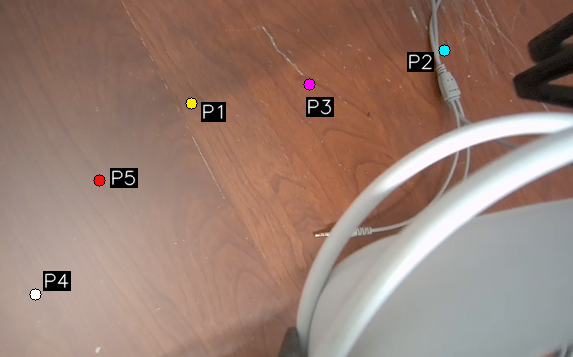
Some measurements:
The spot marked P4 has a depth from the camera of eight inches.
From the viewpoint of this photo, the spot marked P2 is ten inches away.
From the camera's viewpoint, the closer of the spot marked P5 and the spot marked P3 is the spot marked P5.
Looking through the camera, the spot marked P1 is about nine inches away.
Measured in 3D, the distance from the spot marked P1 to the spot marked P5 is three inches.
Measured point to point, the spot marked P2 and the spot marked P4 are sixteen inches apart.
